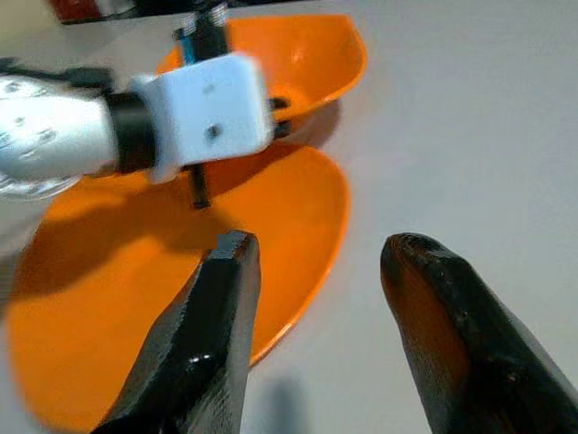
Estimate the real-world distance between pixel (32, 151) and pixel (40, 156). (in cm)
0.4 cm
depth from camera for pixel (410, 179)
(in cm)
23.7 cm
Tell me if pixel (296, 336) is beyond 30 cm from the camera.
no
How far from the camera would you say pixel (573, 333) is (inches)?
6.0 in
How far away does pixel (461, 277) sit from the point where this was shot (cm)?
7.1 cm
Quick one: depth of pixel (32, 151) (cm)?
17.0 cm
